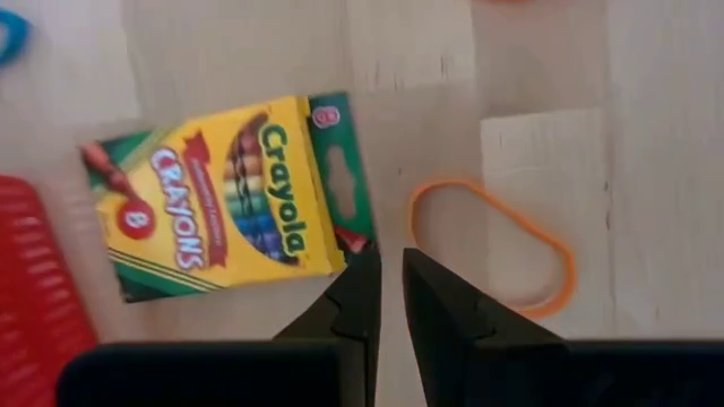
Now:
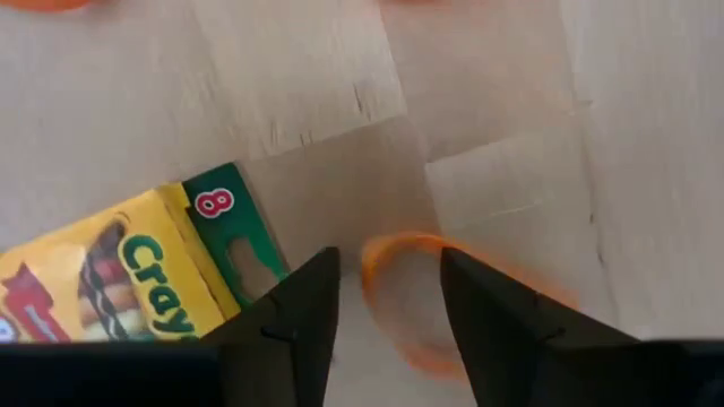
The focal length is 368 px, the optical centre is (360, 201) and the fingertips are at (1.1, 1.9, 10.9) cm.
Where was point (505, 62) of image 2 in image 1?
[559, 53]
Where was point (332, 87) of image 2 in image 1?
[425, 51]
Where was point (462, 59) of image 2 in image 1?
[526, 46]
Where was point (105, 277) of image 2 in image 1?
[246, 149]
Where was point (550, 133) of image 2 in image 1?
[583, 113]
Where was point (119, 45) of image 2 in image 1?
out of view
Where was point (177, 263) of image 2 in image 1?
[293, 150]
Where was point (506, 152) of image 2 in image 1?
[545, 122]
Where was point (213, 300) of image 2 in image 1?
[311, 182]
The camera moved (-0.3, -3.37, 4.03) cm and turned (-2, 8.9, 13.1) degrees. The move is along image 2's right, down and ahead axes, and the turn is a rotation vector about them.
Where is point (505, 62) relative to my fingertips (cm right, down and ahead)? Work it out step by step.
Same point in image 1: (559, 53)
Lens distortion: small
Corrected for the turn = (559, 53) rotated by (2, -8.9, -13.1) degrees = (456, 14)
Parallax in x = 456 - 505 = -49 px
Pixels from centre = 456 - 360 = 96 px
Depth = (focal length * move right - pixels from centre * move ahead) / parallax = (368 * (-0.3) - 96 * 4.03) / (-49) = (-110.4 - 386.88) / (-49) = -497.28 / (-49) = 10.1 cm
Right of the camera = (x - centre x) * depth / focal length = (505 - 360) * 10.1 / 368 = 4.0 cm
Down from the camera = (y - centre y) * depth / focal length = (62 - 201) * 10.1 / 368 = -3.8 cm
From the fingertips = (right, down, depth) - fingertips = (4.0, -3.8, 10.1) - (1.1, 1.9, 10.9) = (2.9, -5.7, -0.8) cm
If I closed now, would that point be between the fingertips? no
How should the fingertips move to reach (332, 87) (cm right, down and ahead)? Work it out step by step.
Same point in image 1: (425, 51)
Lens distortion: small
Corrected for the turn = (425, 51) rotated by (2, -8.9, -13.1) degrees = (331, 33)
Parallax in y = 33 - 87 = -54 px
Pixels from centre = 33 - 201 = -168 px
Depth = (focal length * move down - pixels from centre * move ahead) / parallax = (368 * (-3.37) - (-168) * 4.03) / (-54) = (-1240.16 - (-677.04)) / (-54) = -563.12 / (-54) = 10.4 cm
Right of the camera = (x - centre x) * depth / focal length = (332 - 360) * 10.4 / 368 = -0.8 cm
Down from the camera = (y - centre y) * depth / focal length = (87 - 201) * 10.4 / 368 = -3.2 cm
From the fingertips = (right, down, depth) - fingertips = (-0.8, -3.2, 10.4) - (1.1, 1.9, 10.9) = (-1.9, -5.1, -0.5) cm
If I closed now, would that point be between the fingertips? no
